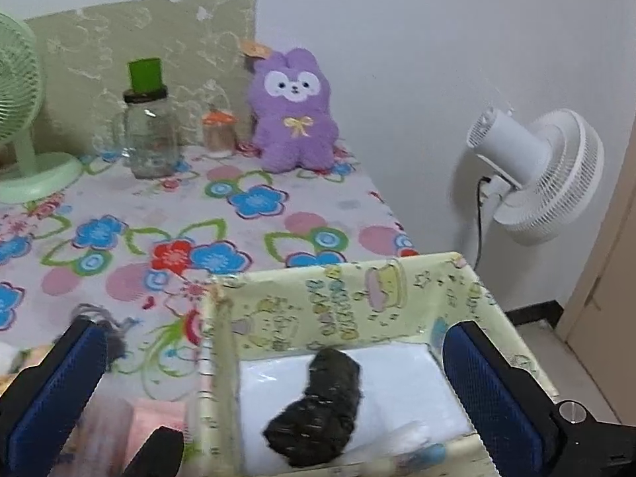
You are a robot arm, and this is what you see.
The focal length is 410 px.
Taking horizontal pixel position as a number rising toward the right, does the purple plush score lower than the white fan?
=> yes
Swinging the camera to the left, is the white fan lost from view later or earlier than the middle of the current shot?
=> earlier
